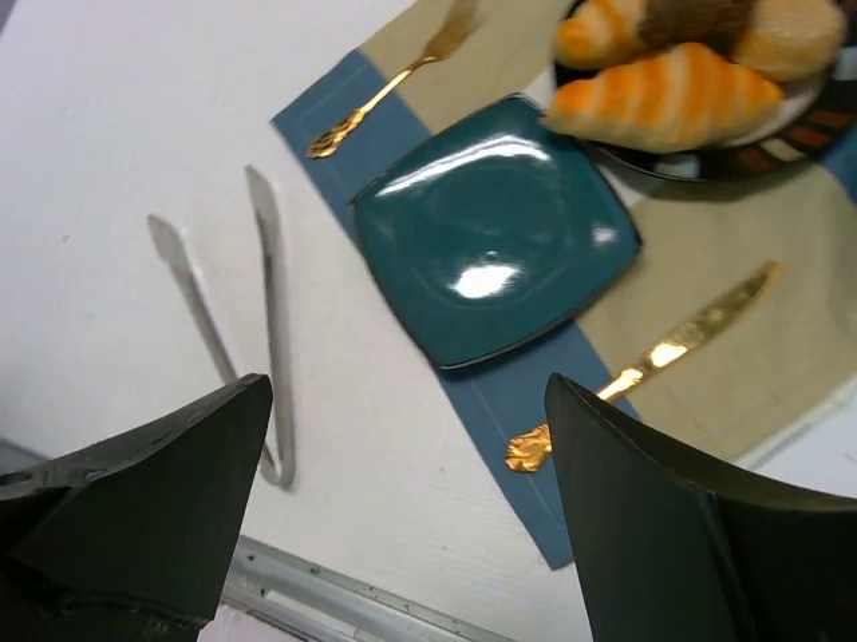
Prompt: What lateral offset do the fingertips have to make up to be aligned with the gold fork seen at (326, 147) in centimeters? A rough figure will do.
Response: left by 9 centimeters

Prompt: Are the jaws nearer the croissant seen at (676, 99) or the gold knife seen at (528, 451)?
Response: the gold knife

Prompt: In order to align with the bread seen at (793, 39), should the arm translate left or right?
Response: right

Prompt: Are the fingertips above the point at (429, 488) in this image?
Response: yes

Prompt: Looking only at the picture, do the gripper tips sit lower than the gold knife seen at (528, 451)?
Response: no

